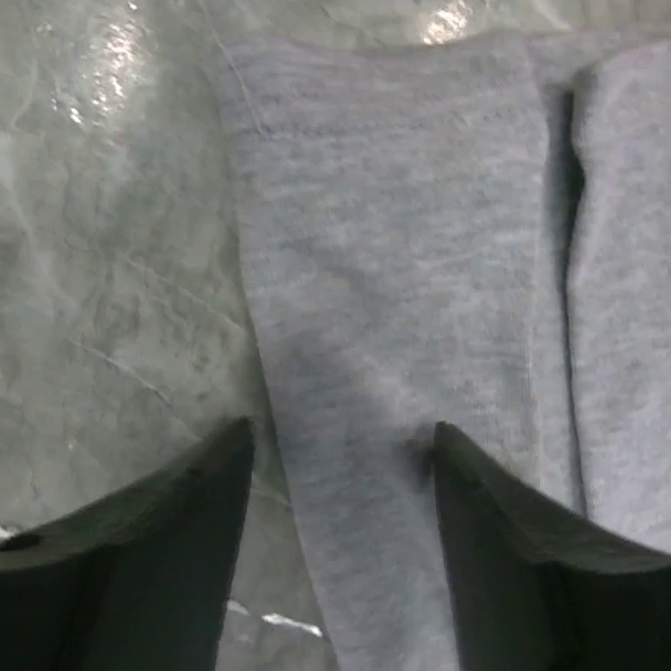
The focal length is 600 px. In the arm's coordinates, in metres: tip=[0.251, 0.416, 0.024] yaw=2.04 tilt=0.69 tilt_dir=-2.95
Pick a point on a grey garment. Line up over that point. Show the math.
Grey garment: at (391, 166)
Spot straight below the gripper: (339, 436)
Offset right in the image ≈ 0.010 m
Offset up in the image ≈ 0.063 m
Image right, in the arm's axes = (cos(yaw), sin(yaw)) = (cos(2.04), sin(2.04)) = (-0.452, 0.892)
Image up, in the arm's axes = (-sin(yaw), cos(yaw)) = (-0.892, -0.452)
Move = offset right × image right + offset up × image up = 0.010 × (-0.452, 0.892) + 0.063 × (-0.892, -0.452) = (-0.061, -0.020) m
Goal = tip + move = (0.251, 0.416) + (-0.061, -0.020) = (0.190, 0.396) m
Distance to move = √((-0.061)² + (-0.020)²) = 0.064 m
Lined up before the move (within 0.02 m)? 0.064 ≥ 0.02, so no
